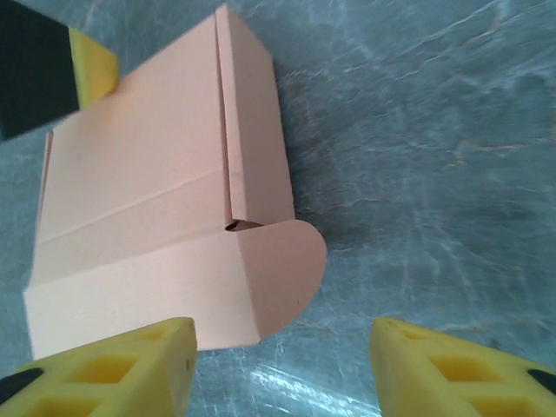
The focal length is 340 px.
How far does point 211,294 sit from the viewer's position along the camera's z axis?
12.4cm

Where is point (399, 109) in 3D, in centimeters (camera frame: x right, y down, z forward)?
(5.1, -4.2, 14.8)

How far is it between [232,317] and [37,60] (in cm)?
13.3

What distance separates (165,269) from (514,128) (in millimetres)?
145

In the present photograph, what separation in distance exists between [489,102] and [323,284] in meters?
0.103

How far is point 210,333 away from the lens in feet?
0.406

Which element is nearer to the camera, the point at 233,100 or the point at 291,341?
the point at 233,100

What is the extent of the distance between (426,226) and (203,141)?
0.098 meters

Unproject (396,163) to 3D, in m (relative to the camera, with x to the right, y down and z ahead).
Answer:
(0.050, -0.018, 0.147)

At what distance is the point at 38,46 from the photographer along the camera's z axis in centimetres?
14.0

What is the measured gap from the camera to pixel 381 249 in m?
0.148

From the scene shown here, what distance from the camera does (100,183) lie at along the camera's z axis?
0.567ft

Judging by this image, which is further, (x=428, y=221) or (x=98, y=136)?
(x=98, y=136)

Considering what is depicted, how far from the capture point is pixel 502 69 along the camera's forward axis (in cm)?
12.9

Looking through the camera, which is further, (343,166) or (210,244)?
(343,166)

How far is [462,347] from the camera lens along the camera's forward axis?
7.2 centimetres

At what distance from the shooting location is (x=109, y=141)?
17.6 centimetres

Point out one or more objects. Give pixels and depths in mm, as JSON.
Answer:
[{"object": "box", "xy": [148, 200], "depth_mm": 150}]
